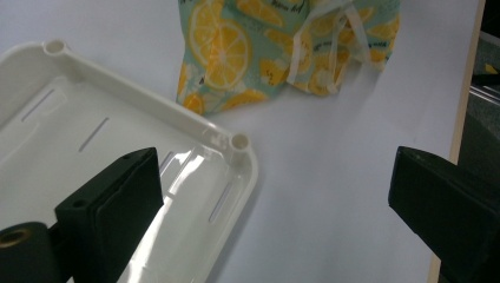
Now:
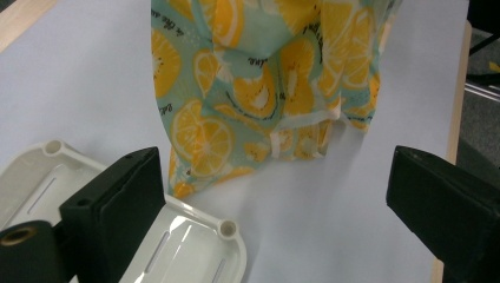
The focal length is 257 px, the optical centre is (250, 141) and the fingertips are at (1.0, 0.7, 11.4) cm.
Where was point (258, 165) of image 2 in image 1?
[272, 91]
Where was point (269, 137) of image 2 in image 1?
[291, 45]
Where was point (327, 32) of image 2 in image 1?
out of view
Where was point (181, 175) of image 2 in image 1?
[192, 86]
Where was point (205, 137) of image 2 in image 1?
[222, 44]
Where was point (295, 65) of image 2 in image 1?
out of view
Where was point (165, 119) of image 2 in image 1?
[184, 9]
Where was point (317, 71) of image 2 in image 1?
out of view
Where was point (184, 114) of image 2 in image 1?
[204, 11]
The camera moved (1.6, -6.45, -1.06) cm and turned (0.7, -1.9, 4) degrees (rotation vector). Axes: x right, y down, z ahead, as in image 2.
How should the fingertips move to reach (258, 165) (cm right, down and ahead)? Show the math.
Match in image 1: (272, 91)
Lens distortion: small
Corrected for the turn = (272, 91) rotated by (-0.7, 1.9, -4) degrees = (277, 92)
Shift in y = 92 - 165 = -73 px
Pixels from centre = 92 - 141 = -49 px
Depth = (focal length * move down - pixels from centre * move ahead) / shift = (257 * (-6.45) - (-49) * (-1.06)) / (-73) = (-1657.65 - 51.94) / (-73) = -1709.59 / (-73) = 23.4 cm
Right of the camera = (x - centre x) * depth / focal length = (258 - 250) * 23.4 / 257 = 0.7 cm
Down from the camera = (y - centre y) * depth / focal length = (165 - 141) * 23.4 / 257 = 2.2 cm
Offset = (right, down, depth) - fingertips = (0.7, 2.2, 23.4) - (1.0, 0.7, 11.4) = (-0.3, 1.5, 12.0) cm
Would the fingertips close on that exact spot? no
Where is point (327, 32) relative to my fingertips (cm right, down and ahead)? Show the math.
Match in image 1: out of view, so can't triangulate
Estimated depth ≈ 12.8 cm
Right of the camera = (x - centre x) * depth / focal length = (327 - 250) * 12.8 / 257 = 3.8 cm
Down from the camera = (y - centre y) * depth / focal length = (32 - 141) * 12.8 / 257 = -5.4 cm
Offset = (right, down, depth) - fingertips = (3.8, -5.4, 12.8) - (1.0, 0.7, 11.4) = (2.8, -6.1, 1.4) cm
Would the fingertips close on that exact spot? no
